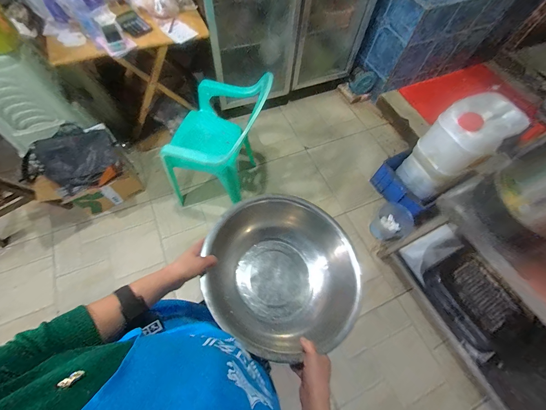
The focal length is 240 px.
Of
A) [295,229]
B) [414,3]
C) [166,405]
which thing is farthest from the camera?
[414,3]

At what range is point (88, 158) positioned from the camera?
4.109ft

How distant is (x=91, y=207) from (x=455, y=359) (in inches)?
85.88

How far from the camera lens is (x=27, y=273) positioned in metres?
1.335

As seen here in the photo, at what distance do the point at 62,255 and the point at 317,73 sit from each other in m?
2.143

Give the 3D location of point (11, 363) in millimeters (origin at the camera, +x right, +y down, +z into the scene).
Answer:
(-326, 197, 298)

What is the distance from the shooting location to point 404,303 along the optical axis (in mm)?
1392

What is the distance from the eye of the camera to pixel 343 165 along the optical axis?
5.704ft

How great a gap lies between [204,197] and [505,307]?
1.709m

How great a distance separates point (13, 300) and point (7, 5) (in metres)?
1.515

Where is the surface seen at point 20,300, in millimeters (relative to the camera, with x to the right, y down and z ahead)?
(-1377, 521, 1301)

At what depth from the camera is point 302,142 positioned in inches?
72.39

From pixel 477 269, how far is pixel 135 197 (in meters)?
1.963

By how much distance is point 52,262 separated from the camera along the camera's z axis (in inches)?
53.04

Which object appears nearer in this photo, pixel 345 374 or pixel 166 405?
pixel 166 405

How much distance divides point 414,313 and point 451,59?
6.281ft

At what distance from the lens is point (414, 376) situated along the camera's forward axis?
1.252 metres

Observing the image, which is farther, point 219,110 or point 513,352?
point 219,110

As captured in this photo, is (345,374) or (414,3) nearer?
(345,374)

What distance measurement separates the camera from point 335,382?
124.3 cm

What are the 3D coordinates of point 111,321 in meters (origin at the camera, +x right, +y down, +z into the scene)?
(-0.257, 0.186, 0.379)

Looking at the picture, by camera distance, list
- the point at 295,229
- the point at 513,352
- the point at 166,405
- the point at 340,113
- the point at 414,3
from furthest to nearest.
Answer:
the point at 340,113 > the point at 414,3 > the point at 513,352 > the point at 295,229 > the point at 166,405

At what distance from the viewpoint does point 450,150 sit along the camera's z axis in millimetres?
1261
